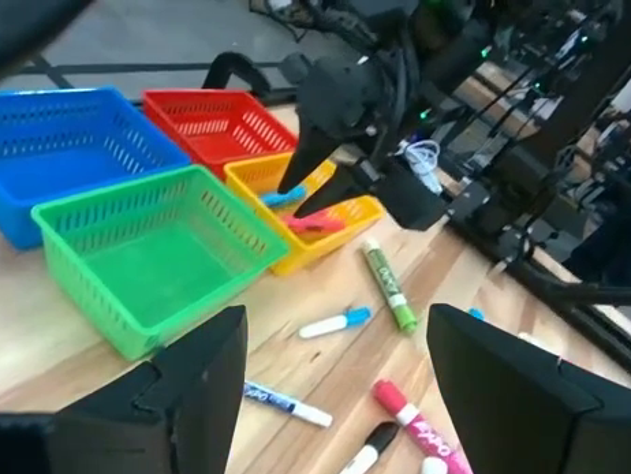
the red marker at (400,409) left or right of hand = right
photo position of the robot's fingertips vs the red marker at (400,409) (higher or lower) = higher
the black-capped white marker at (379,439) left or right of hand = right
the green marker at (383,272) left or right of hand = right
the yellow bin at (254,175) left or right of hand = left
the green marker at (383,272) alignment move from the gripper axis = right by 3 inches / down by 5 inches
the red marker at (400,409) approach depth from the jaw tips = 8 inches
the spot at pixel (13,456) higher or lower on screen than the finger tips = lower
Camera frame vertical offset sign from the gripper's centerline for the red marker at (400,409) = down
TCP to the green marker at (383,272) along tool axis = 14 inches
